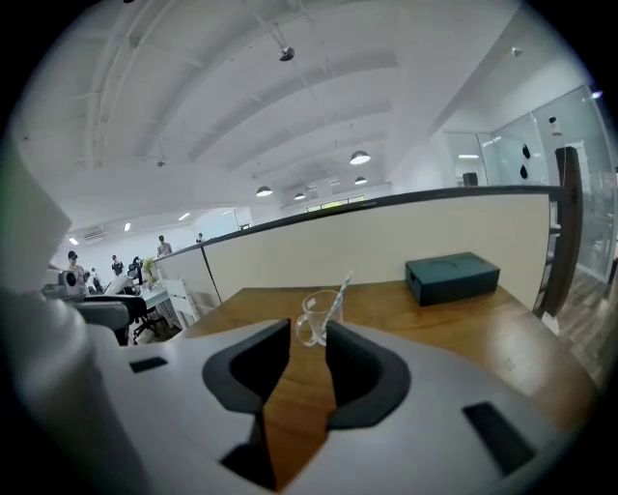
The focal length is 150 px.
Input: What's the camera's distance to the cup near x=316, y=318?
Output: ~0.8 feet
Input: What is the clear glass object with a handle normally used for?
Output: It is normally used for holding drinks.
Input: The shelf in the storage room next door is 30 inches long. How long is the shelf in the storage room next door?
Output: The shelf in the storage room next door is 30 inches long.
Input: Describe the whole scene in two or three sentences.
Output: A gripper with dark jaws reaches over a wooden table that holds a clear glass mug with a striped stick-like item in it and a dark green box. A pale partition with a dark top edge stands behind the table. Beyond it is a bright white room with hanging lamps, a few people on the left and glass walls on the right.
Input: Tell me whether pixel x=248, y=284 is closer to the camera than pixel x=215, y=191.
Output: yes
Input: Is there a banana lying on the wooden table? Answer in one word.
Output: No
